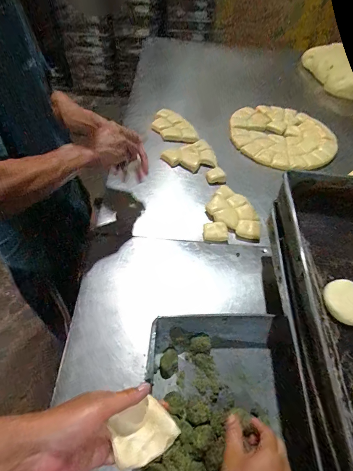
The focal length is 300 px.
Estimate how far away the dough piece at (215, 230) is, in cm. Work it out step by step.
Endpoints: (202, 232), (228, 232)
Actual span: about 6.1 cm
Span in pixels = 228 - 202 = 26 px
Depth = focal length * actual span / span in pixels = 300 * 6.1 / 26 = 70.4 cm
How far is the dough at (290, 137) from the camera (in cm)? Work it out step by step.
Endpoints: (229, 129), (337, 148)
Actual span: about 35.1 cm
Span in pixels = sqrt((337 - 229)^2 + (148 - 129)^2) = 110 px
Depth = focal length * actual span / span in pixels = 300 * 35.1 / 110 = 95.7 cm
